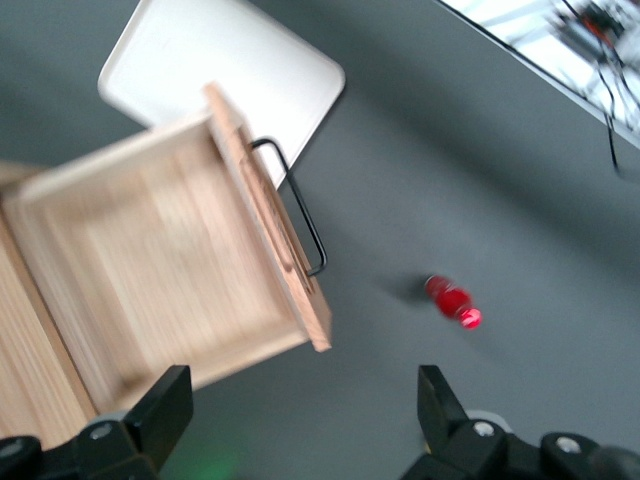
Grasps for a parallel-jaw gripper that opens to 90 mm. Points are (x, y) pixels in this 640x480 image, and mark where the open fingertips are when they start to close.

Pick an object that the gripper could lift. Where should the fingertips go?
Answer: [[457, 333], [465, 289]]

